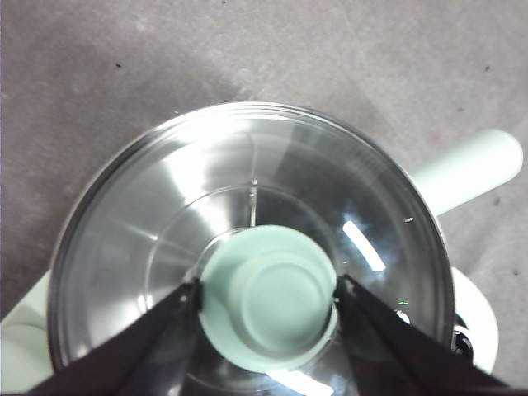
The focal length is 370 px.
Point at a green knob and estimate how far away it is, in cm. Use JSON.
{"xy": [272, 297], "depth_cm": 10.6}
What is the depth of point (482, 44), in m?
0.35
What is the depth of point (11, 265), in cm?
26.8
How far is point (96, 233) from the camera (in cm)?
14.8
